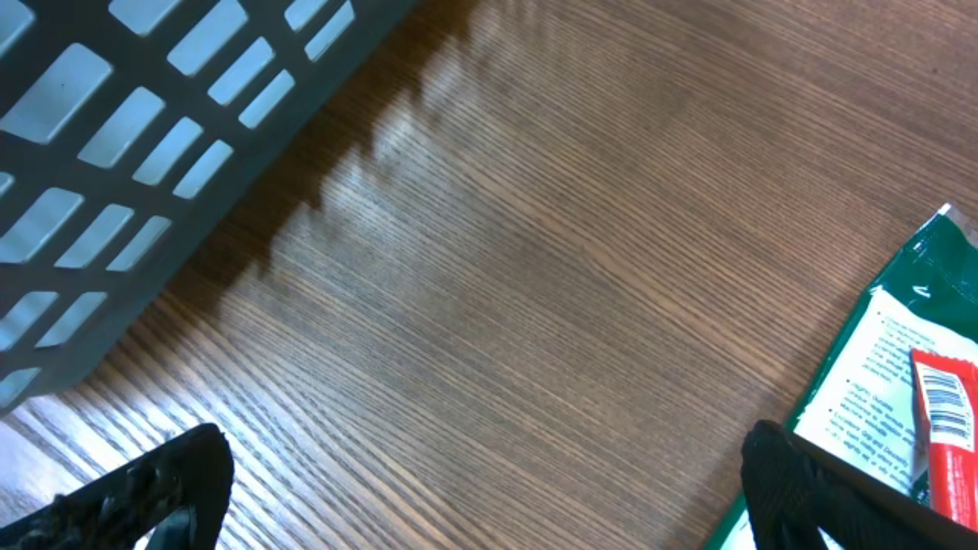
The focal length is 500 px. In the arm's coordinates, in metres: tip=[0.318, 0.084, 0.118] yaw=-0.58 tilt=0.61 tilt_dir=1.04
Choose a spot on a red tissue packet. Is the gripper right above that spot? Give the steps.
Red tissue packet: pixel (945, 375)
Where the gripper would land: (499, 396)
Error right in the image ~ 0.182 m
Error up in the image ~ 0.012 m
Image right, in the arm's axes = (cos(yaw), sin(yaw)) = (cos(-0.58), sin(-0.58)) = (0.836, -0.548)
Image up, in the arm's axes = (-sin(yaw), cos(yaw)) = (0.548, 0.836)
Move = error right * image right + error up * image up = 0.182 * (0.836, -0.548) + 0.012 * (0.548, 0.836) = (0.159, -0.090) m
Goal = tip + move = (0.318, 0.084) + (0.159, -0.090) = (0.477, -0.006) m
Length of the move = sqrt(0.159**2 + (-0.090)**2) = 0.183 m
Lined up (within 0.02 m)? 0.183 >= 0.02, so no
